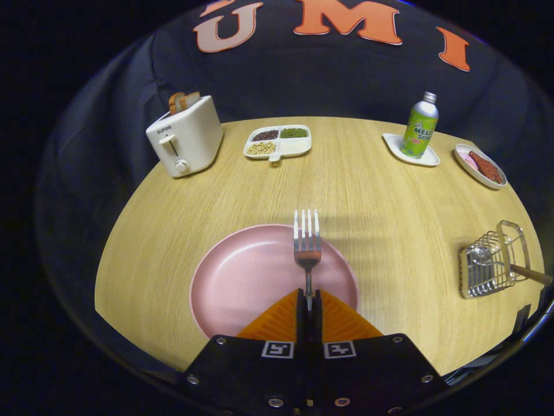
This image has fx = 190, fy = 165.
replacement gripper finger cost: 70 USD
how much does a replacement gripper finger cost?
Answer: 70 USD
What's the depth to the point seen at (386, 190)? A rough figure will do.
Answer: about 307 millimeters
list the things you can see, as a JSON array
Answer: ["fork", "pink plate", "gripper", "toaster", "bread", "divided dish", "green bottle", "white dish", "small dish with reddish food", "wire basket", "wooden table", "dark fabric", "large letters"]
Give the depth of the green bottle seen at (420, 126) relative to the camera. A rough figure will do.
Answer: about 285 millimeters
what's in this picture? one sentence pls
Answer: A wrist or gripper camera view of a gripper holding a fork over a pink plate on a wooden table, with a toaster, a bottle and dishes around it.
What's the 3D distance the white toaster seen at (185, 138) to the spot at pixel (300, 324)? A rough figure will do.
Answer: about 406 millimeters
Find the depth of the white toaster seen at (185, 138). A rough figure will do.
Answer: about 341 millimeters
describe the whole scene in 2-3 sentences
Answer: A gripper with orange fingers holds a metal fork above a pink plate on a light wood table. Around it are a white toaster with bread in it, a divided dish of small food pieces, a green bottle on a white dish, a small dish with reddish food, and a wire basket. Behind the table is dark fabric with large orange and pinkish letters on it.
